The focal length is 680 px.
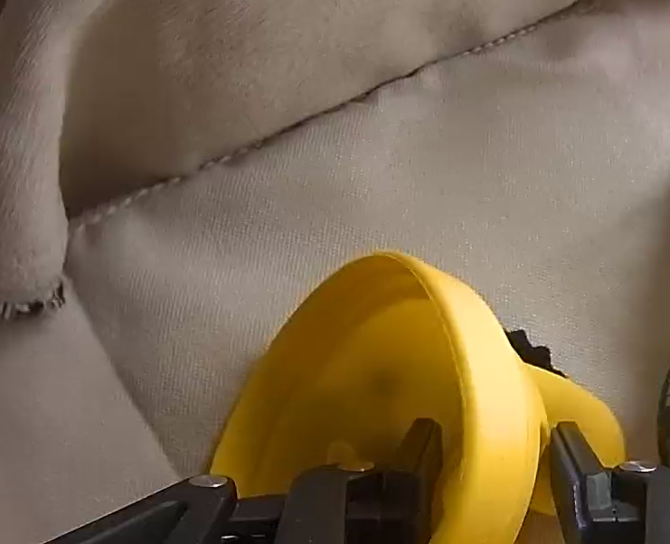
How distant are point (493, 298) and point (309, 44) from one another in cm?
8.7

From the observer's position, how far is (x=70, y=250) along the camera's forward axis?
7.20 inches

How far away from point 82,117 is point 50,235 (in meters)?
0.031

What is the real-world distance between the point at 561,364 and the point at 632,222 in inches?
2.26

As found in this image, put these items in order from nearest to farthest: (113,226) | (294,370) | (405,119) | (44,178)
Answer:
1. (44,178)
2. (294,370)
3. (113,226)
4. (405,119)

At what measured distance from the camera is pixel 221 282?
0.603ft

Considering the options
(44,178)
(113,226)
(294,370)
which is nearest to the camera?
(44,178)

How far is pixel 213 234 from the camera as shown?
18.7 cm

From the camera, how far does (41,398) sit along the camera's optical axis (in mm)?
170

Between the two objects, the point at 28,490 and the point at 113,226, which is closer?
the point at 28,490

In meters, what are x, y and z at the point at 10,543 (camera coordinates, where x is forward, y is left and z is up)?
(0.156, 0.091, -0.070)

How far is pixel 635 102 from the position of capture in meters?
0.221

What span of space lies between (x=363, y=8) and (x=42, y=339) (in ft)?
0.397

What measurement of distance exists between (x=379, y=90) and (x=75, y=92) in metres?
0.106

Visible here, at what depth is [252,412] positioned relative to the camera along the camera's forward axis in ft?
0.531

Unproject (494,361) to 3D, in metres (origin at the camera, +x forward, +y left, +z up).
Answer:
(0.105, -0.025, -0.014)

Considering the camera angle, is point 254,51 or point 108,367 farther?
point 108,367

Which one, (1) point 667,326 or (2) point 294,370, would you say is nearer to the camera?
(2) point 294,370

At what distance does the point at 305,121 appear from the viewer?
20.0 centimetres

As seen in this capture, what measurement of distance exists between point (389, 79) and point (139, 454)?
0.432ft

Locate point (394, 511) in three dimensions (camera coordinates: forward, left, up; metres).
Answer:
(0.097, -0.008, -0.036)

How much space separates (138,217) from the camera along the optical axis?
18.7cm

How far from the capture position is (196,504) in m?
0.093
